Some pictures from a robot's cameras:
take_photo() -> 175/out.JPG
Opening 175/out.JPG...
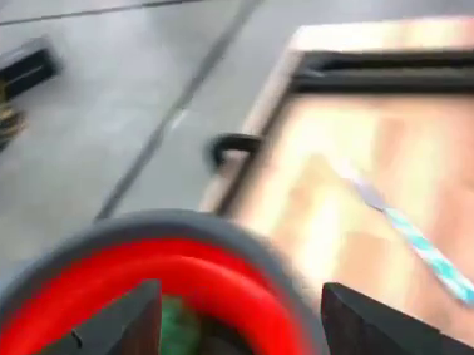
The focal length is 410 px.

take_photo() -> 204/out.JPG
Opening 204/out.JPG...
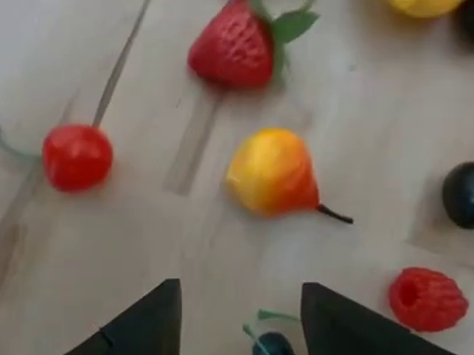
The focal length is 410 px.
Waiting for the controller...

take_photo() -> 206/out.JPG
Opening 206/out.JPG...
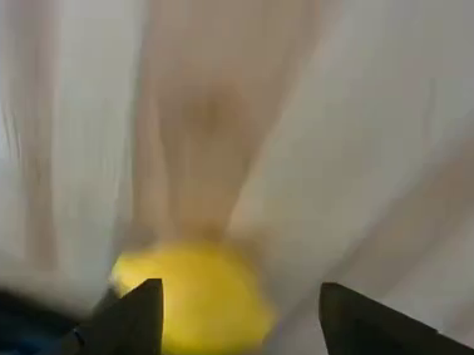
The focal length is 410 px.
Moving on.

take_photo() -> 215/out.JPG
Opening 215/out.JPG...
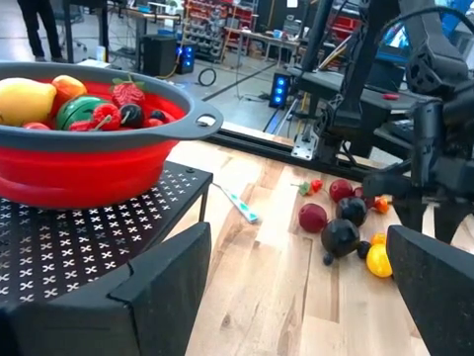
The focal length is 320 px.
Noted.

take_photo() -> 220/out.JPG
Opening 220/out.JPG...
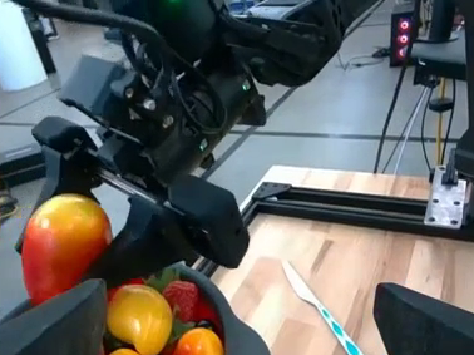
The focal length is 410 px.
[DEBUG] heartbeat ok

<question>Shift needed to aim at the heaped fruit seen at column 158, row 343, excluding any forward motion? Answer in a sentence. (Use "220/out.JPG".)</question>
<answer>The horizontal and vertical correction to target the heaped fruit seen at column 158, row 343 is 40 mm to the left and 102 mm down.</answer>
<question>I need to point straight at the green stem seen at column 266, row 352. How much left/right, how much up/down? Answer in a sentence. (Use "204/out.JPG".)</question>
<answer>You point straight at the green stem seen at column 266, row 352 after moving 12 mm to the right and 36 mm down.</answer>
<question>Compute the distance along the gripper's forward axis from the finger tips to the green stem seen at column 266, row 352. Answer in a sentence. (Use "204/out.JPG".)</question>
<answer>Measured along the approach axis, the fingertips are short of the green stem seen at column 266, row 352 by 24 mm.</answer>
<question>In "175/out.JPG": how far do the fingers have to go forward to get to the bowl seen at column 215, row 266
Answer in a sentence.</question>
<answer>The forward distance from the fingertips along the gripper's axis to the bowl seen at column 215, row 266 is 103 mm.</answer>
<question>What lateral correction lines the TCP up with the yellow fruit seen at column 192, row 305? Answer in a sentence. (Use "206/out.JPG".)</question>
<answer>The lateral shift required before the jaws line up with the yellow fruit seen at column 192, row 305 is 15 mm to the left.</answer>
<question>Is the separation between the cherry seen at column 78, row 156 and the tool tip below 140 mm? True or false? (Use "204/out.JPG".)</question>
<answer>True.</answer>
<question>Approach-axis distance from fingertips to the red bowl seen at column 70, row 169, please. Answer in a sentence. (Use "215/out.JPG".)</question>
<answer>Along the gripper's pointing direction, the red bowl seen at column 70, row 169 lies ahead of the fingertips by 98 mm.</answer>
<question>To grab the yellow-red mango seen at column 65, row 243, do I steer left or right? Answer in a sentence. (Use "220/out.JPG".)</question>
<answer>For alignment with the yellow-red mango seen at column 65, row 243, the direction of travel is left.</answer>
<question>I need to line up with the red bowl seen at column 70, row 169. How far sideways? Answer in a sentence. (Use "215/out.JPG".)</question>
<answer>To line the gripper up with the red bowl seen at column 70, row 169, it needs to move 140 mm to the left.</answer>
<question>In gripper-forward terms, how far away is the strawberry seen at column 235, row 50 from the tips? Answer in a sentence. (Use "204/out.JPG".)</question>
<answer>The remaining forward travel before the fingers are even with the strawberry seen at column 235, row 50 is 56 mm.</answer>
